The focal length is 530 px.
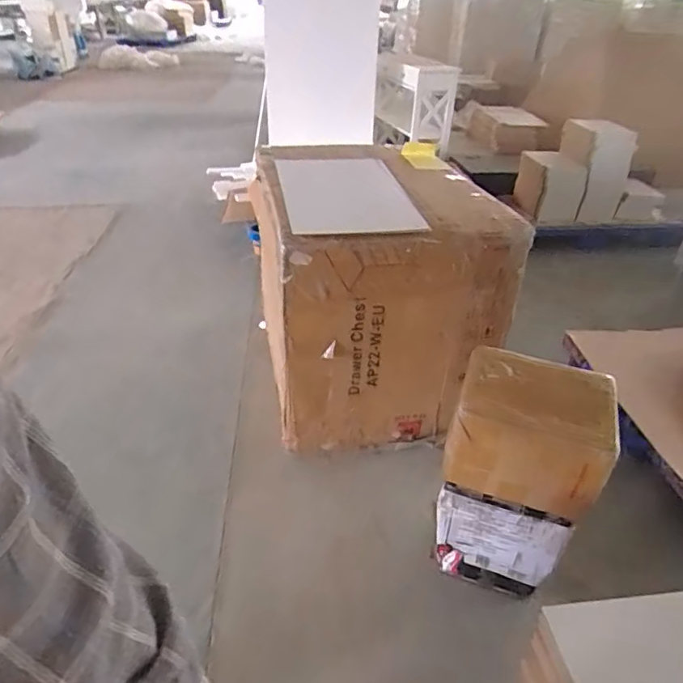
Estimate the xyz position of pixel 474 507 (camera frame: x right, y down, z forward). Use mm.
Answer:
(309, 386, 1221)

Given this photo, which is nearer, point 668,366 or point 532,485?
point 532,485

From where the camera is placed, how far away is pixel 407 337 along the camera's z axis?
1.441 metres

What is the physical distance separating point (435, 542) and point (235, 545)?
58.5 cm

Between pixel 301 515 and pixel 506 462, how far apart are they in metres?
0.748

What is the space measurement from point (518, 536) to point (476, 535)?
0.096 metres

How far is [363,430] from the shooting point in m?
1.595

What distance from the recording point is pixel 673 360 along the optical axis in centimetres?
179.5

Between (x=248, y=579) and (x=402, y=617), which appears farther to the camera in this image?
(x=248, y=579)

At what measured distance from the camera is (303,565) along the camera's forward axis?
1.464 metres

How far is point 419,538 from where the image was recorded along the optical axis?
1.397m

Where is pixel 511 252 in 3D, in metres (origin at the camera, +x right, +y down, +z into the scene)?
(0.434, -0.226, 1.339)

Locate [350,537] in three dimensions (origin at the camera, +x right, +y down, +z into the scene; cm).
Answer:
(2.6, 55.0, 147.3)

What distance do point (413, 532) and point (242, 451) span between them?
62.9 centimetres

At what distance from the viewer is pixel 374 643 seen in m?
1.299

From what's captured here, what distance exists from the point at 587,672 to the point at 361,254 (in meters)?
0.913

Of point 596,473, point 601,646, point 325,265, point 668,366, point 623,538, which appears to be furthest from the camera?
point 668,366

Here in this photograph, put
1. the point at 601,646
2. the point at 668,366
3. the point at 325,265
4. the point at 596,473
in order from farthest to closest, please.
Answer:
the point at 668,366 → the point at 325,265 → the point at 596,473 → the point at 601,646

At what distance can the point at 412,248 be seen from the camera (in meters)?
1.286

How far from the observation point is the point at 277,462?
64.29 inches

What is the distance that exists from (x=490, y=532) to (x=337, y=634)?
0.478 meters

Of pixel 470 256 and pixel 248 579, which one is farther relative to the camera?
pixel 248 579

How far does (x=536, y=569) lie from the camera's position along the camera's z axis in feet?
4.016
